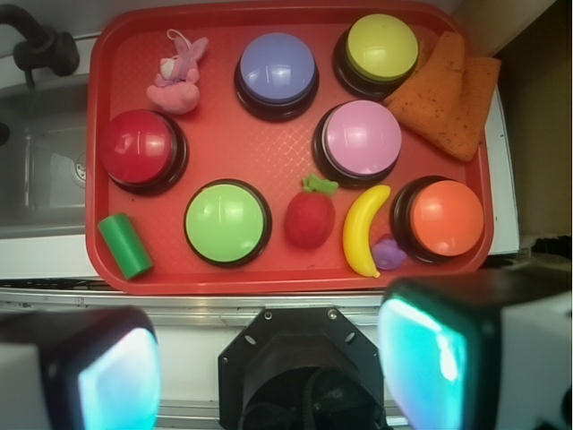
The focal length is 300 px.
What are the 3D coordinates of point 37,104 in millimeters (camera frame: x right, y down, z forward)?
(-266, -130, 310)

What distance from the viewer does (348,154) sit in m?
0.282

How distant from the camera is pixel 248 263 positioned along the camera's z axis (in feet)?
0.975

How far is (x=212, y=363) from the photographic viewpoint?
0.289m

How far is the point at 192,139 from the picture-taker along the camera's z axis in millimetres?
304

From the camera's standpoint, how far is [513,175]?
0.327 metres

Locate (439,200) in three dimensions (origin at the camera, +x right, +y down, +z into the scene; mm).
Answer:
(162, -19, 281)

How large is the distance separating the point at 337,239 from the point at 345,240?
0.034ft

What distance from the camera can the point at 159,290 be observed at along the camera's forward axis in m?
0.286

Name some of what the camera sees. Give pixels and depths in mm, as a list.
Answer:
- blue button (278, 72): 275 mm
- pink button (362, 138): 281 mm
- red tray (269, 279): 292 mm
- pink bunny (176, 79): 286 mm
- red button (142, 150): 276 mm
- green button (226, 222): 272 mm

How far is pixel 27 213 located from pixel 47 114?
0.369 feet

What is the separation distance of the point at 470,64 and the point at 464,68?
1.0cm

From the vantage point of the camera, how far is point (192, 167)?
302 mm

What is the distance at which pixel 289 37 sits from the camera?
0.280 metres

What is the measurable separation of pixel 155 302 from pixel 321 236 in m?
0.178
